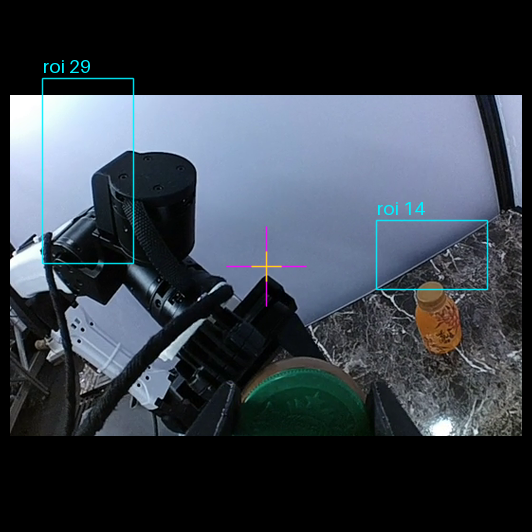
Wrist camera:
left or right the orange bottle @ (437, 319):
right
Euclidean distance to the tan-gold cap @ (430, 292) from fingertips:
36 cm
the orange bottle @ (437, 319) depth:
41 cm
